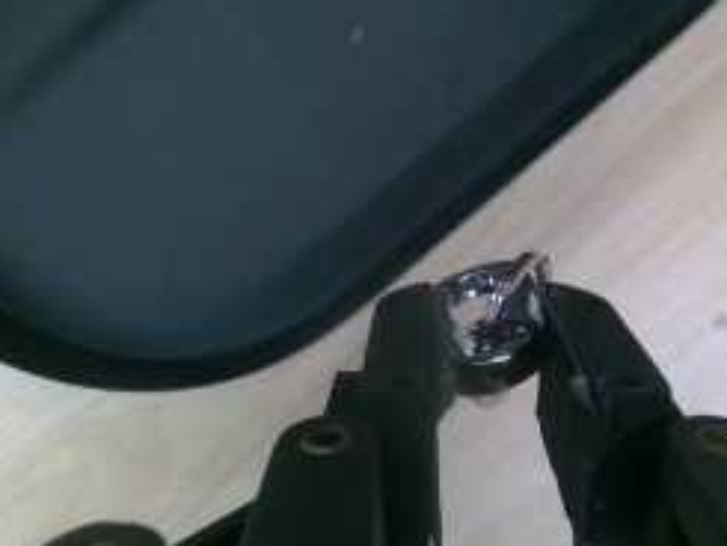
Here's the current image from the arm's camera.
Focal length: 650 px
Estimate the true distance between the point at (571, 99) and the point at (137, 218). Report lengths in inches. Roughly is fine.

6 in

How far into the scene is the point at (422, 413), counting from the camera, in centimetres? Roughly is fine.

Close to 8 cm.

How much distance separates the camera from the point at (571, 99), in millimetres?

The point at (571, 99) sits about 205 mm away.

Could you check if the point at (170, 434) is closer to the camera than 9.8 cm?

No.

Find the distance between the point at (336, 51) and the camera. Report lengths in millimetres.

The depth is 197 mm.

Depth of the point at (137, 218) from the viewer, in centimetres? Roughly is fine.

Around 20 cm.

